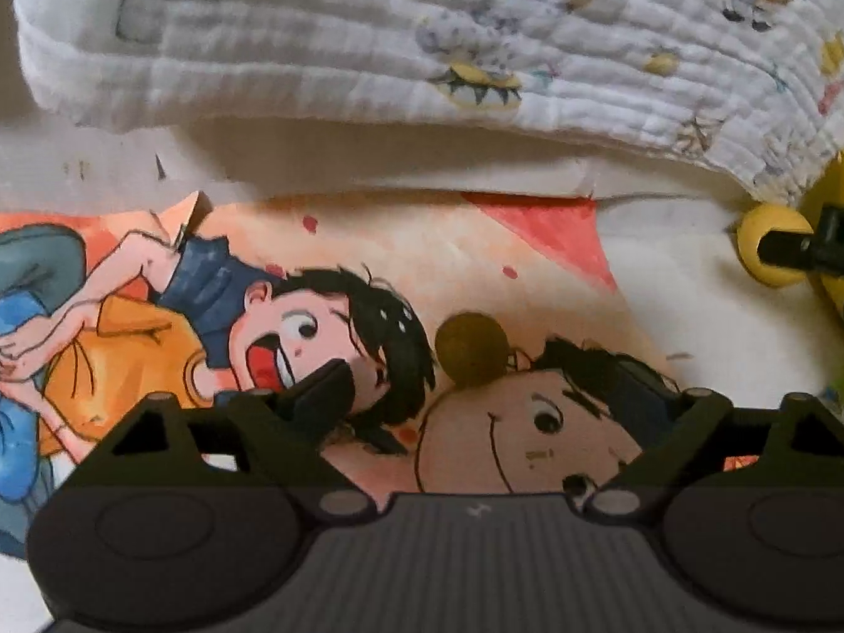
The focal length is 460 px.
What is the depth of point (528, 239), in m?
0.232
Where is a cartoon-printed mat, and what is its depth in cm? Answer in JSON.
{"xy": [163, 322], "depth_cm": 14.6}
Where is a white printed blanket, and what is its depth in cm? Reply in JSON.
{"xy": [476, 9], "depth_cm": 12.7}
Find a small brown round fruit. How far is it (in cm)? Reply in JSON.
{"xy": [473, 350], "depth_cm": 17.7}
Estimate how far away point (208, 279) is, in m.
0.166
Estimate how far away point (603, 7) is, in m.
0.145
